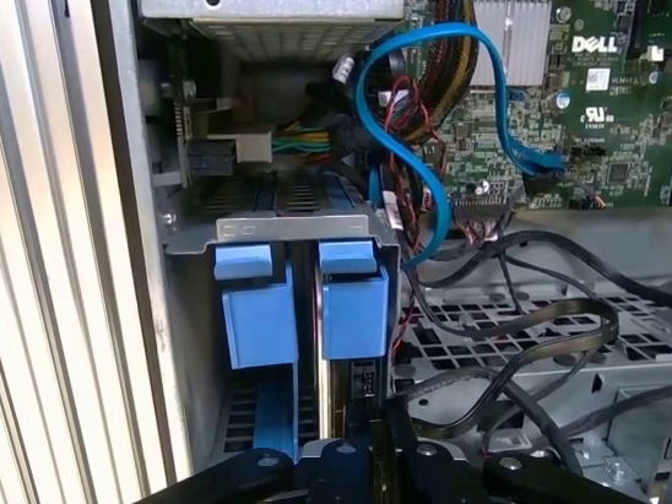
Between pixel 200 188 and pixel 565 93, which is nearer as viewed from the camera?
pixel 200 188

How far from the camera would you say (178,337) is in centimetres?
14.5

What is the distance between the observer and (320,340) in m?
0.16

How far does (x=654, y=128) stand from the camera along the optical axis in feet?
0.95

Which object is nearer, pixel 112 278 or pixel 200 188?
pixel 200 188

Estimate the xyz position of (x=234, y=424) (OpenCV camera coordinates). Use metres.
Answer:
(-0.049, 0.083, 0.231)

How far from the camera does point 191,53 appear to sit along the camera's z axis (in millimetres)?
146

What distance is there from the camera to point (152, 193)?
125 mm

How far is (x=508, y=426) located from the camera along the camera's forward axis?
24.5cm

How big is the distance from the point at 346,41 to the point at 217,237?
7.5cm

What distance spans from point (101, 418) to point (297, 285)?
233 millimetres

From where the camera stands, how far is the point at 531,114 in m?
0.28

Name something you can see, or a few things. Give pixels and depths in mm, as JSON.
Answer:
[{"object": "disk", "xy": [352, 391], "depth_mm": 168}]

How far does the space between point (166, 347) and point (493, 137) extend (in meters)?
0.22

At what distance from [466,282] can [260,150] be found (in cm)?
18.3

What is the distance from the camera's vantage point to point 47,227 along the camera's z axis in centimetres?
27.4

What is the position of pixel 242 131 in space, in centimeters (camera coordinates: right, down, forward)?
(-3.6, -4.6, 18.7)

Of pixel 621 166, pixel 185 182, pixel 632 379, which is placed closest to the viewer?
pixel 185 182
